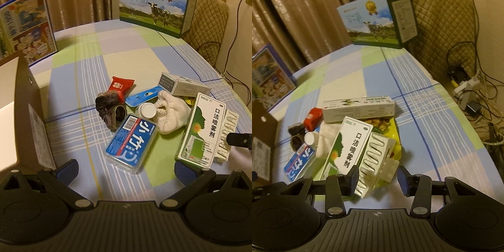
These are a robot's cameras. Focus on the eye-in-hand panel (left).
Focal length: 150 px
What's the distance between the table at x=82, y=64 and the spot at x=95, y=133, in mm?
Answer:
212 mm
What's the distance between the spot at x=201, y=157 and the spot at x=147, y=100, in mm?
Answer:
145 mm
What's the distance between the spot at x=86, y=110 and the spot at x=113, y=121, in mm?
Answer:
79 mm
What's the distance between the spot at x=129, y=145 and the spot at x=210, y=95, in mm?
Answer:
241 mm
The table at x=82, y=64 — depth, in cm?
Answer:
35.7 cm
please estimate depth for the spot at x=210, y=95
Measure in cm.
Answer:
30.9 cm
